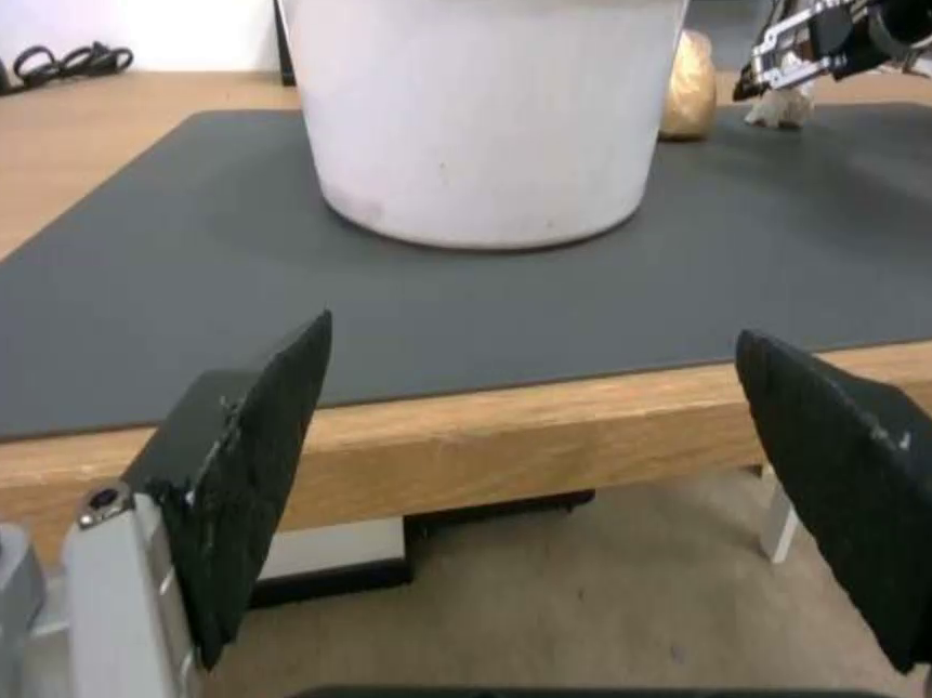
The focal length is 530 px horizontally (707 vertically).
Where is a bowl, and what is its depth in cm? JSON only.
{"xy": [481, 95], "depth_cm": 22.1}
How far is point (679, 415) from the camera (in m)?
0.175
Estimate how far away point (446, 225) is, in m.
0.251
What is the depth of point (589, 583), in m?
1.105
